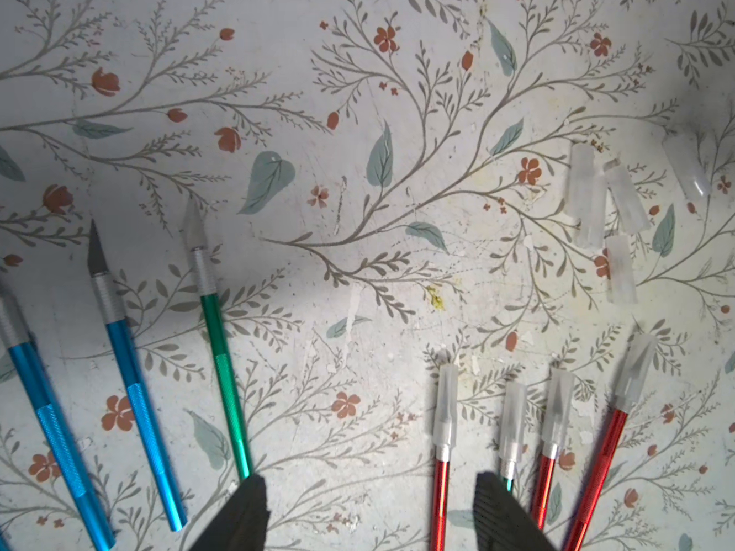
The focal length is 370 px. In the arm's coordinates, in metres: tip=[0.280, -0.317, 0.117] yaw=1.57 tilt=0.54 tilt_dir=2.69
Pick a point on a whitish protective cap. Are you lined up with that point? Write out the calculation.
Whitish protective cap: at (641, 349)
Spot straight below the gripper: (318, 389)
Offset right in the picture ≈ 0.200 m
Offset up in the picture ≈ 0.012 m
Picture right, in the arm's axes = (cos(yaw), sin(yaw)) = (cos(1.57), sin(1.57)) = (0.001, 1.000)
Picture up, in the arm's axes = (-sin(yaw), cos(yaw)) = (-1.000, 0.001)
Move = offset right · picture right + offset up · picture up = 0.200 · (0.001, 1.000) + 0.012 · (-1.000, 0.001) = (-0.012, 0.200) m
Goal = tip + move = (0.280, -0.317) + (-0.012, 0.200) = (0.268, -0.117) m
Length of the move = √((-0.012)² + 0.200²) = 0.200 m
Lined up (within 0.02 m)? 0.200 ≥ 0.02, so no
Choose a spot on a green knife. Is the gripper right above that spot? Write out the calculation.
Green knife: at (196, 243)
Spot straight below the gripper: (318, 389)
Offset right in the picture ≈ -0.057 m
Offset up in the picture ≈ 0.068 m
Picture right, in the arm's axes = (cos(yaw), sin(yaw)) = (cos(1.57), sin(1.57)) = (0.001, 1.000)
Picture up, in the arm's axes = (-sin(yaw), cos(yaw)) = (-1.000, 0.001)
Move = offset right · picture right + offset up · picture up = -0.057 · (0.001, 1.000) + 0.068 · (-1.000, 0.001) = (-0.068, -0.057) m
Goal = tip + move = (0.280, -0.317) + (-0.068, -0.057) = (0.212, -0.374) m
Length of the move = √((-0.068)² + (-0.057)²) = 0.089 m
Lined up (within 0.02 m)? 0.089 ≥ 0.02, so no
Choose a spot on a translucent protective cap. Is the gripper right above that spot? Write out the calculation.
Translucent protective cap: at (561, 386)
Spot straight below the gripper: (318, 389)
Offset right in the picture ≈ 0.140 m
Offset up in the picture ≈ -0.006 m
Picture right, in the arm's axes = (cos(yaw), sin(yaw)) = (cos(1.57), sin(1.57)) = (0.001, 1.000)
Picture up, in the arm's axes = (-sin(yaw), cos(yaw)) = (-1.000, 0.001)
Move = offset right · picture right + offset up · picture up = 0.140 · (0.001, 1.000) + (-0.006) · (-1.000, 0.001) = (0.006, 0.140) m
Goal = tip + move = (0.280, -0.317) + (0.006, 0.140) = (0.286, -0.177) m
Length of the move = √(0.006² + 0.140²) = 0.140 m
Lined up (within 0.02 m)? 0.140 ≥ 0.02, so no
